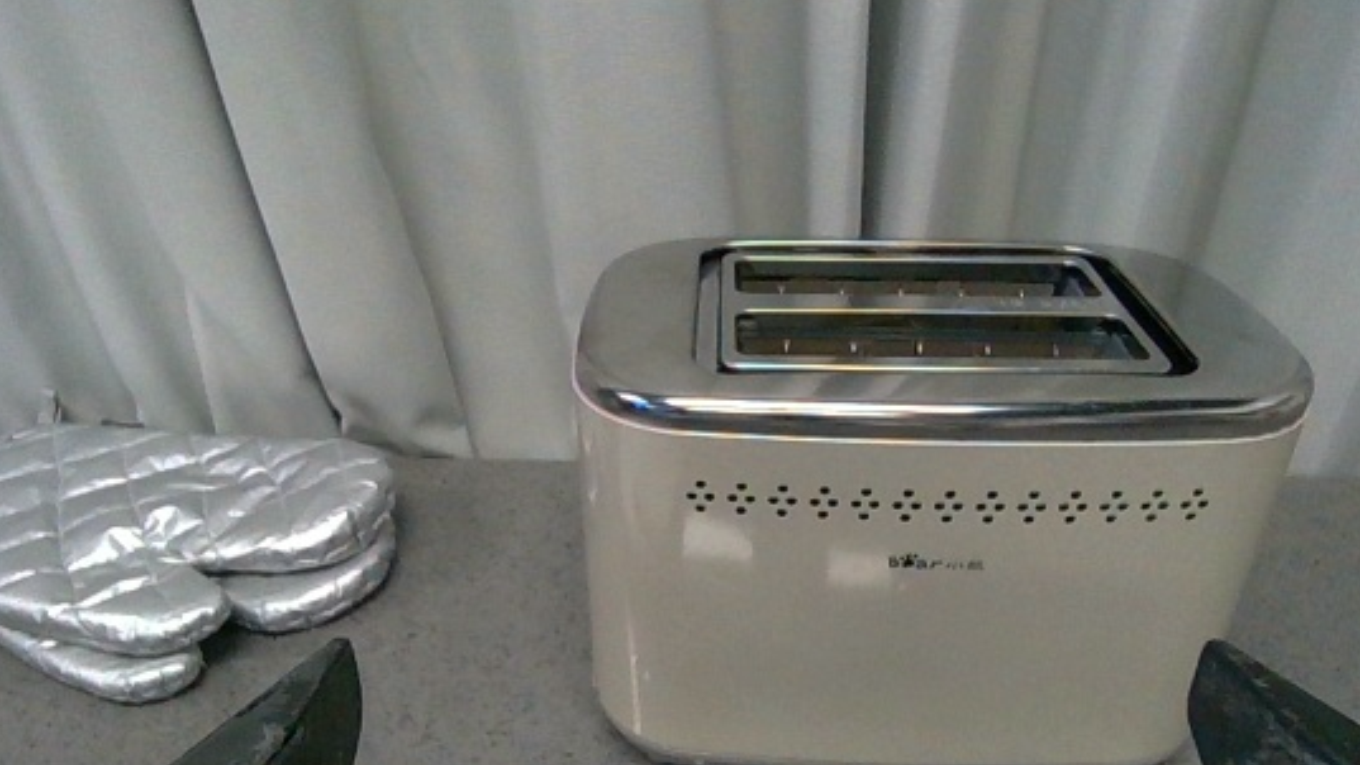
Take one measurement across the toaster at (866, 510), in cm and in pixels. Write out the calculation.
Real size ≈ 23.0 cm
Endpoints: (584, 506), (1265, 516)
Apparent size = sqrt((1265 - 584)^2 + (516 - 506)^2) = 681 px
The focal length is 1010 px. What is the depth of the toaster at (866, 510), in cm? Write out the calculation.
Depth = focal length * real size / apparent size = 1010 * 23.0 / 681 = 34.1 cm
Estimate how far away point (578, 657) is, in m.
0.475
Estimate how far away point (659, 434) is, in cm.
32.0
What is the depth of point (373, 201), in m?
0.538
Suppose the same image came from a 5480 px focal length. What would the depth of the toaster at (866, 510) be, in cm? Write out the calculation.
Depth = focal length * real size / apparent size = 5480 * 23.0 / 681 = 185.1 cm
